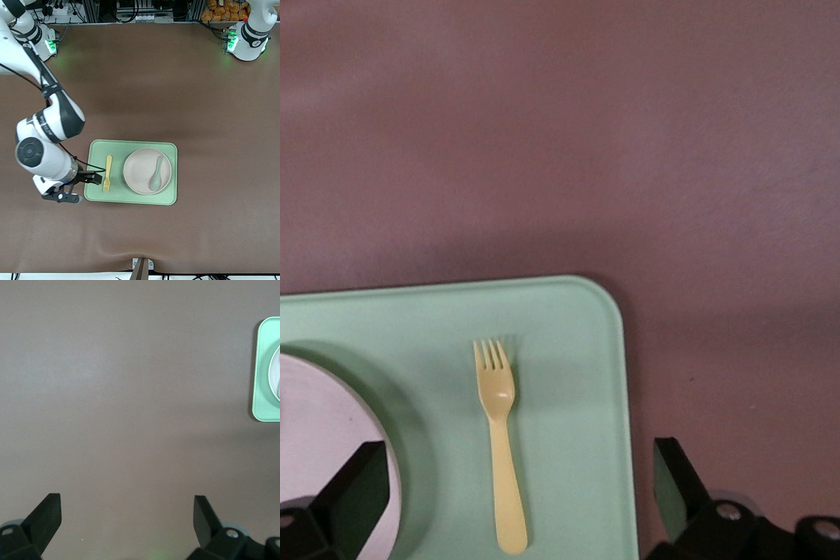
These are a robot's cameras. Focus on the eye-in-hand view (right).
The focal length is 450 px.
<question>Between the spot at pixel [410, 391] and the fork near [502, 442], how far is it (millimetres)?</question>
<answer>75 millimetres or so.</answer>
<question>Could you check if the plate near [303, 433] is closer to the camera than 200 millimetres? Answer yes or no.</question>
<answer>No</answer>
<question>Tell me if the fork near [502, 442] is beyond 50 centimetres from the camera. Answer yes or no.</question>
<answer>No</answer>
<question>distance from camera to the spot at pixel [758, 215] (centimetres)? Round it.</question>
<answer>Approximately 27 centimetres.</answer>
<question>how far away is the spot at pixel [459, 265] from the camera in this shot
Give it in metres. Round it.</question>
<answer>Roughly 0.31 metres from the viewpoint.</answer>
